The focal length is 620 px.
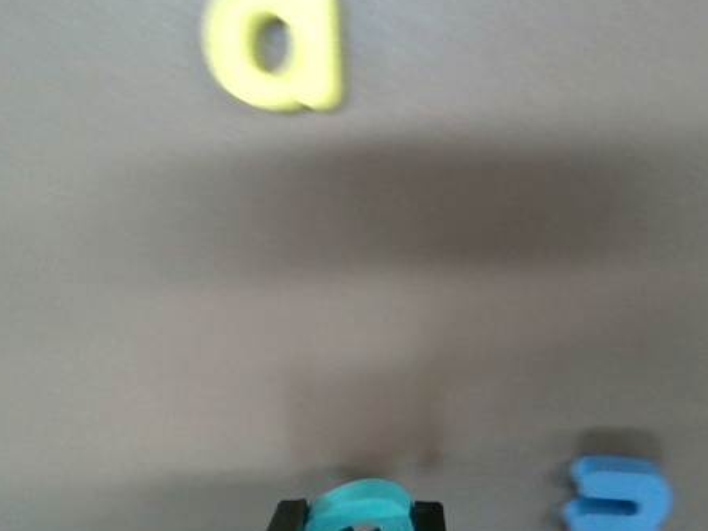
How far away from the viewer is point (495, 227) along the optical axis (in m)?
0.141

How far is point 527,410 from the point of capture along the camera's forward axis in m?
0.154

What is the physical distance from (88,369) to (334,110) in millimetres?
90

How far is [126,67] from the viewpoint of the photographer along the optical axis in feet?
0.453

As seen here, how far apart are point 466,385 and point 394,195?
0.051 meters

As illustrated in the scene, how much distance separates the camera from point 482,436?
15.7 centimetres

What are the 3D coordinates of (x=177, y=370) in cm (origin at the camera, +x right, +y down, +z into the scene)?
(-4.4, 2.7, 15.9)

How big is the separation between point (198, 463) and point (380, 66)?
112mm

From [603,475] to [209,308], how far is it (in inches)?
4.24

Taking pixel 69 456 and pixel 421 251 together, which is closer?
pixel 421 251

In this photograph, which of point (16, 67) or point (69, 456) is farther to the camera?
point (69, 456)

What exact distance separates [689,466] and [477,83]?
0.372ft

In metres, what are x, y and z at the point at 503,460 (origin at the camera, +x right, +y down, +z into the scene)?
(0.039, 0.051, 0.158)

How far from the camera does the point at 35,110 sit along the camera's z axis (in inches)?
5.62

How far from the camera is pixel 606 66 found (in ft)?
0.423

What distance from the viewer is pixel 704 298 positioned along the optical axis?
0.141m

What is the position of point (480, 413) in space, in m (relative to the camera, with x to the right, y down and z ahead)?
(0.033, 0.038, 0.155)

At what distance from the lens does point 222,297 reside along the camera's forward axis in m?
0.152

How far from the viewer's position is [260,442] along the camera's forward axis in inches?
6.41

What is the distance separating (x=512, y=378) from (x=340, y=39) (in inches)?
3.49

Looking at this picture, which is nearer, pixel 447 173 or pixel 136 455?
pixel 447 173
